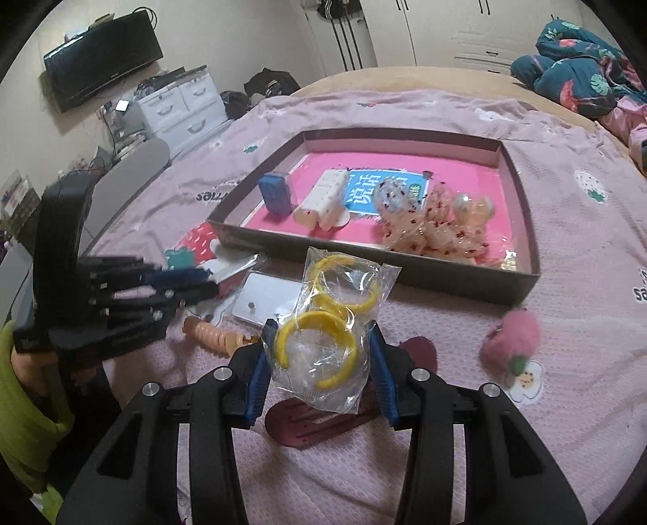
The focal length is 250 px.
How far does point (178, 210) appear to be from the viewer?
1.214ft

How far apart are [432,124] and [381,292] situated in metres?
0.367

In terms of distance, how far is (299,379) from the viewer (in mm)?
101

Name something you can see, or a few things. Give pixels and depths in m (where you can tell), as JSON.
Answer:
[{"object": "shallow box", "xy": [404, 274]}, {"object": "blue case", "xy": [275, 195], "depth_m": 0.253}]

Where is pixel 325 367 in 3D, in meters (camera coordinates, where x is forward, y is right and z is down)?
(0.101, 0.002, 0.044)

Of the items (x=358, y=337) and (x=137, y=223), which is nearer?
(x=358, y=337)

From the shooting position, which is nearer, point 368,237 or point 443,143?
point 368,237

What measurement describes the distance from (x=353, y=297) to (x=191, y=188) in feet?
1.375

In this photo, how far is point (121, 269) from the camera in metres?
0.162

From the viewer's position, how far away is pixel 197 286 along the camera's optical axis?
0.183m

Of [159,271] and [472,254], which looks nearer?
[472,254]

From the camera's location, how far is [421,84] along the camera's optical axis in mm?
656

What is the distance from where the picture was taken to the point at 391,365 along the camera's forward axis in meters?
0.082

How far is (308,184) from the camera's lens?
0.308 m

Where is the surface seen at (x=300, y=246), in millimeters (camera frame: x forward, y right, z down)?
(196, -17, -15)

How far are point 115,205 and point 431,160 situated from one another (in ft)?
4.160

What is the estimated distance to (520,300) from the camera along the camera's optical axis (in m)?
0.134

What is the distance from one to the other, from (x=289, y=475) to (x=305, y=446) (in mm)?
25
